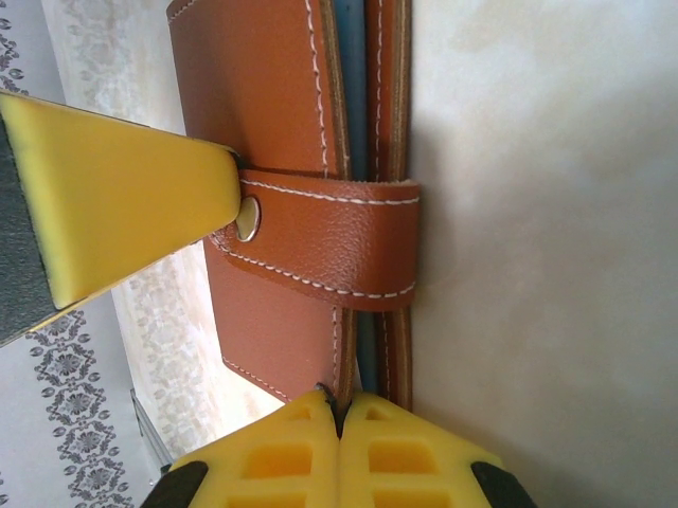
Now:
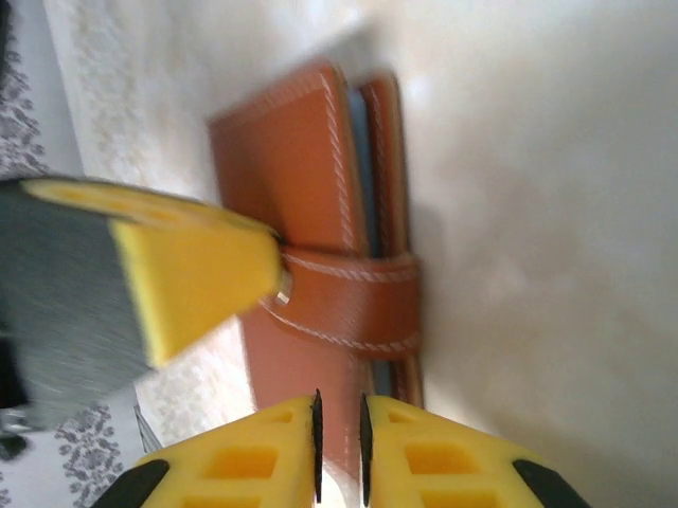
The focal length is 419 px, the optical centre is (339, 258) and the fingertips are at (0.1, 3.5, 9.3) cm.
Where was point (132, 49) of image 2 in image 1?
out of view
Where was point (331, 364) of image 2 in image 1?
[309, 315]
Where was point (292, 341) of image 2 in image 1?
[261, 285]
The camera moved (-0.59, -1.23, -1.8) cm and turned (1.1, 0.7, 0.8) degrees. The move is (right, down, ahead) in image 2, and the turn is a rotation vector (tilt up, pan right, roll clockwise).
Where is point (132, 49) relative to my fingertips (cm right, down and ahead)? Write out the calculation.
Match in image 1: out of view, so can't triangulate
Depth by eye ≈ 24.4 cm
Right of the camera ≈ -12.2 cm
Down from the camera ≈ -12.4 cm
From the fingertips = (right, down, depth) − fingertips = (-12.2, -12.4, 24.4) − (0.1, 3.5, 9.3) = (-12.3, -15.9, 15.1) cm
Between the fingers? no
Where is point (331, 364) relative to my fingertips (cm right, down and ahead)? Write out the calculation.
Match in image 1: (309, 315)
Lens distortion: small
With the camera's turn undone = (309, 315) rotated by (-1.1, -0.7, -0.8) degrees = (305, 324)
Shift in y = 324 − 364 = -40 px
Pixels from centre = 324 − 258 = 66 px
Depth = (focal length × move down − pixels from centre × move ahead) / shift = (419 × (-1.23) − 66 × (-1.8)) / (-40) = (-515.37 − (-118.8)) / (-40) = -396.57 / (-40) = 9.9 cm
Right of the camera = (x − centre x) × depth / focal length = (331 − 339) × 9.9 / 419 = -0.2 cm
Down from the camera = (y − centre y) × depth / focal length = (364 − 258) × 9.9 / 419 = 2.5 cm
From the fingertips = (right, down, depth) − fingertips = (-0.2, 2.5, 9.9) − (0.1, 3.5, 9.3) = (-0.3, -1.0, 0.6) cm
Between the fingers? maybe
